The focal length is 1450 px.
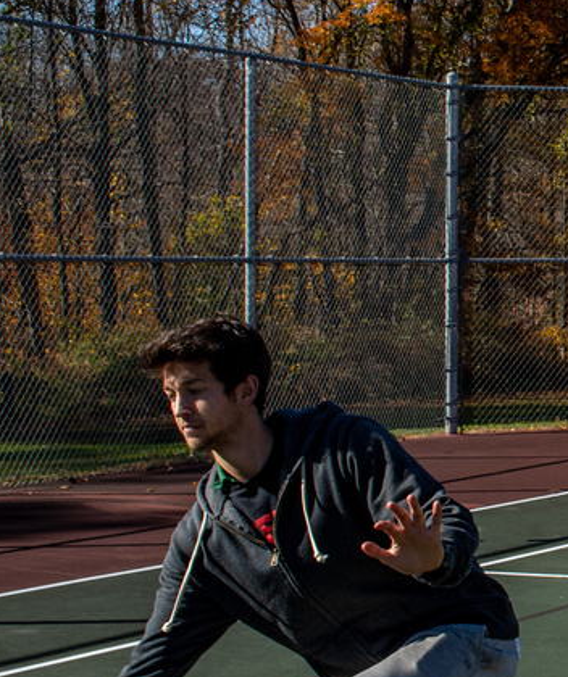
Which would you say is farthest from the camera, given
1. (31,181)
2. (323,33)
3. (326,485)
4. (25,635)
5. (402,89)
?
(323,33)

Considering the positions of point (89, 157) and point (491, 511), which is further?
point (89, 157)

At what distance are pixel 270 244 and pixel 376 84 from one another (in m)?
3.06

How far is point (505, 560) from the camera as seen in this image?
864 cm

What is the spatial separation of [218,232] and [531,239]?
257 inches

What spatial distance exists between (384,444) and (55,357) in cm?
1254

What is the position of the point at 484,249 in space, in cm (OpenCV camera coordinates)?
(288, -128, 2097)

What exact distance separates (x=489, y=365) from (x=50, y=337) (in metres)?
7.88

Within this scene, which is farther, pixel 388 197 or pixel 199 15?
pixel 199 15

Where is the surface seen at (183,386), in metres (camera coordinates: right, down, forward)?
(-0.24, 0.11, 3.40)

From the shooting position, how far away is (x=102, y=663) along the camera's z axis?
6175mm

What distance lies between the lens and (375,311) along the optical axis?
17040 mm

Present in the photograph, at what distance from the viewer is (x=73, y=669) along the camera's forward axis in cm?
605

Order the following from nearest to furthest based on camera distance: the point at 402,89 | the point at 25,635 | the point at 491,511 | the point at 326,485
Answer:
the point at 326,485
the point at 25,635
the point at 491,511
the point at 402,89

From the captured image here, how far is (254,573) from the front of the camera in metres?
3.44

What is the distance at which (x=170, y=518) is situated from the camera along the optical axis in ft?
35.2

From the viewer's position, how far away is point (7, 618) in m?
7.13

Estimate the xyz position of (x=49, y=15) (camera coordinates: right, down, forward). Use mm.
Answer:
(-3681, -5058, 22967)

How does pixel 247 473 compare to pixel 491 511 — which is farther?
pixel 491 511

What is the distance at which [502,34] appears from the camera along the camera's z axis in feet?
73.6

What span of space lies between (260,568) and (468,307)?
55.5 feet

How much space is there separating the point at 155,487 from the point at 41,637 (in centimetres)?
600

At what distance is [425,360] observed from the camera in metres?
17.1
